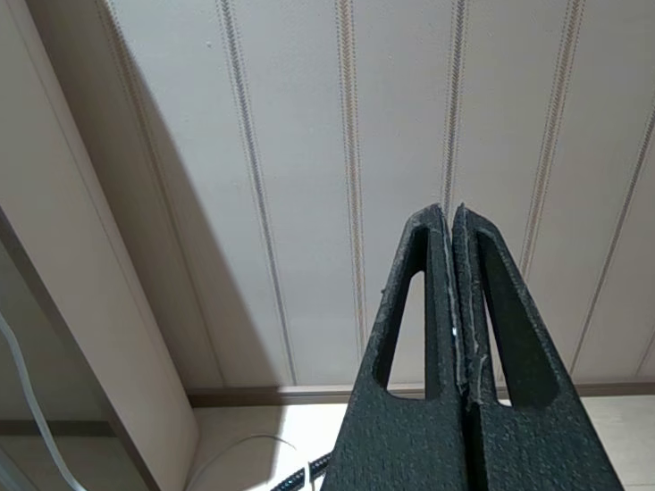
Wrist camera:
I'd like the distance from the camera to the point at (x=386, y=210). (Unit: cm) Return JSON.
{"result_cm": 57.5}
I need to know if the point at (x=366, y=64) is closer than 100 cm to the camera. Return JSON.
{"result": true}
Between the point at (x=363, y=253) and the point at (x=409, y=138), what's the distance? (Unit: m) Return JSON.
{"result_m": 0.153}
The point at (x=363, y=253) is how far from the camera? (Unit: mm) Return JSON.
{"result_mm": 621}
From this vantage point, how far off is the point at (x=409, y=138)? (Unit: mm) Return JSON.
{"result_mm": 516}
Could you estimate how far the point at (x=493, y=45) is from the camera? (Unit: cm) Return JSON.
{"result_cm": 44.3}
